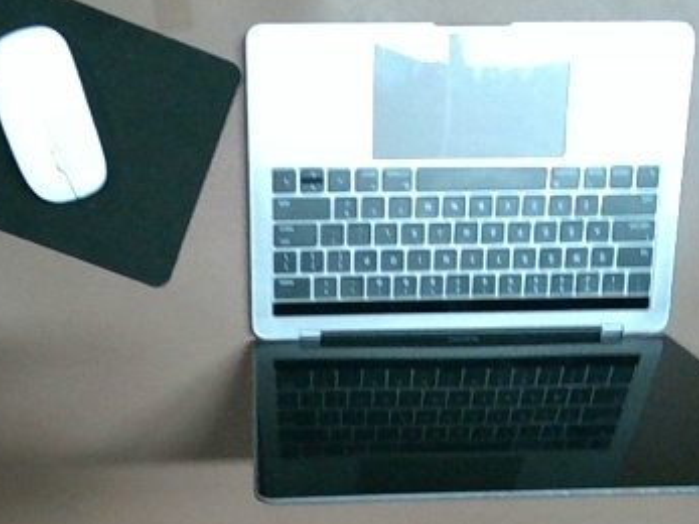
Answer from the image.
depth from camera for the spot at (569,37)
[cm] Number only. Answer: 55.9
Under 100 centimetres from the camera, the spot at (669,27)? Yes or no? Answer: yes
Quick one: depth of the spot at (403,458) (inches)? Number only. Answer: 16.0
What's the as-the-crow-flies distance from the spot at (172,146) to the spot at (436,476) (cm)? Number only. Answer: 28.8
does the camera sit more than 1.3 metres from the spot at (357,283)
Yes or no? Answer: no
